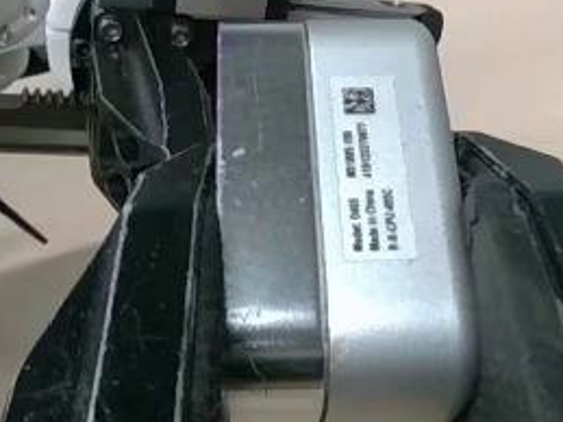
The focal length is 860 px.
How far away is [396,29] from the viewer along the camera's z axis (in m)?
0.098

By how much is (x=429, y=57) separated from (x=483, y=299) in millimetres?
30

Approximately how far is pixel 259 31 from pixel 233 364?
4.0 cm

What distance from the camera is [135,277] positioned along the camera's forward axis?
0.070m

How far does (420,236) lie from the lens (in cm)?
8.3

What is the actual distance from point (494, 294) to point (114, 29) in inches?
4.24

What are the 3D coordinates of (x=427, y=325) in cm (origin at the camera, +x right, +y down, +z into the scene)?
(1.3, 1.0, 7.9)

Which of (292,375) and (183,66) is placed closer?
(292,375)

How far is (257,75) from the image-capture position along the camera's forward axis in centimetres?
9.4

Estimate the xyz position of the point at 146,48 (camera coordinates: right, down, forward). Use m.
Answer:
(-0.026, -0.031, 0.160)

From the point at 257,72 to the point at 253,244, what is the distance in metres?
0.022

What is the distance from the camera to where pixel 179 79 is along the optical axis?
0.159 metres

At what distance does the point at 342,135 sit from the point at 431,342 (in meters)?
0.023

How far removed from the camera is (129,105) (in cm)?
15.8

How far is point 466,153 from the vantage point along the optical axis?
0.091 metres

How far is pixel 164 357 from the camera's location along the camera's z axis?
0.063 m

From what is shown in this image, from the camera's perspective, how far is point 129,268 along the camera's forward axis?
0.071 m

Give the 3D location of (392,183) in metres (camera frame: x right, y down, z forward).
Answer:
(0.011, -0.003, 0.086)
